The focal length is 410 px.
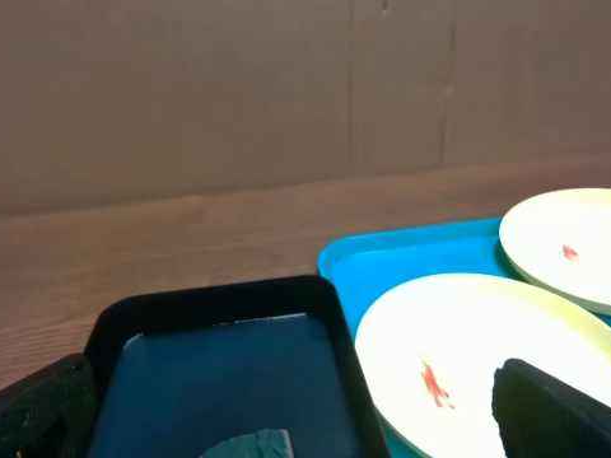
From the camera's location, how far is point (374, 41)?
550mm

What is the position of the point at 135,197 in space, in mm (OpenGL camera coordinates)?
(-251, 46, -602)

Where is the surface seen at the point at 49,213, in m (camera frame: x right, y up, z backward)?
(-0.371, 0.023, -0.585)

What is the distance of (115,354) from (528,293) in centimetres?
33.6

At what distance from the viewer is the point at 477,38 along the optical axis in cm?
56.9

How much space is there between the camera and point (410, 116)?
0.606 meters

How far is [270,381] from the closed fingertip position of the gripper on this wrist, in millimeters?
219

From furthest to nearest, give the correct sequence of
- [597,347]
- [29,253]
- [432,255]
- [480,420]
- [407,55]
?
1. [407,55]
2. [29,253]
3. [432,255]
4. [597,347]
5. [480,420]

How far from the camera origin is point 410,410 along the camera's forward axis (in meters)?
0.272

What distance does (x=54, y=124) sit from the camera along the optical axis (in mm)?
538

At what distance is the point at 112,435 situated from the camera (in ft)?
0.872

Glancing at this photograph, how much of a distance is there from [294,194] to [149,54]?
261 mm

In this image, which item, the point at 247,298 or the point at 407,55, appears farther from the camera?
the point at 407,55

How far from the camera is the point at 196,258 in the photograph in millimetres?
457

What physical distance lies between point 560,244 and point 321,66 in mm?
358

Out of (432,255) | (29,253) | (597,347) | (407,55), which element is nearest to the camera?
(597,347)

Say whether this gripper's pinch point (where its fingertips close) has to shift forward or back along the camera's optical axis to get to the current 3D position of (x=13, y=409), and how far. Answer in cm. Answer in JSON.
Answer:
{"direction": "back", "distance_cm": 2.8}

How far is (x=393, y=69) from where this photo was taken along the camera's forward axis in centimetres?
57.1

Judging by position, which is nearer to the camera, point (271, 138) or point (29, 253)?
point (29, 253)

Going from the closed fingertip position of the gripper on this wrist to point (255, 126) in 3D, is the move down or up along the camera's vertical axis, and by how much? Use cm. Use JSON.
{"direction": "up", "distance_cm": 17.8}

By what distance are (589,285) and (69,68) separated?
61.9 cm

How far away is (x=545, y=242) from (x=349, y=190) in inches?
10.30

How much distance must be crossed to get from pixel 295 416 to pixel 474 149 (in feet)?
1.718

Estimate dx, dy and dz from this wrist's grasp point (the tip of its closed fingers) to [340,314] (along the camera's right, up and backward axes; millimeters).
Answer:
(29, -31, -218)

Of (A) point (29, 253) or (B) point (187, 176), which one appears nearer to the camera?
(A) point (29, 253)

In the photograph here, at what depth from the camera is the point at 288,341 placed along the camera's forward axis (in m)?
0.332

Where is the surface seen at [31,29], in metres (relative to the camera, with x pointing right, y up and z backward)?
(-0.330, 0.240, -0.485)
